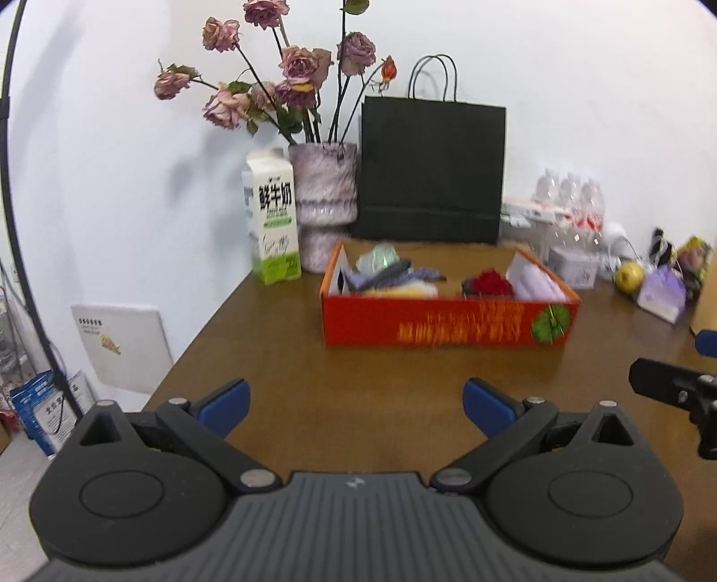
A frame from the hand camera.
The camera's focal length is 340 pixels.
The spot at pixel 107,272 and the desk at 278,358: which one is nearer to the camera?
desk at 278,358
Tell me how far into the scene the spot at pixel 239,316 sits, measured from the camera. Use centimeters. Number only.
46.7
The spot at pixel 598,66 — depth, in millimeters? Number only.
480
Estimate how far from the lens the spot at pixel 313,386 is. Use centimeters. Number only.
33.6
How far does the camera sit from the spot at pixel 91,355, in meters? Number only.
0.894
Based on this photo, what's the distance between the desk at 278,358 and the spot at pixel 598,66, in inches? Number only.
35.3
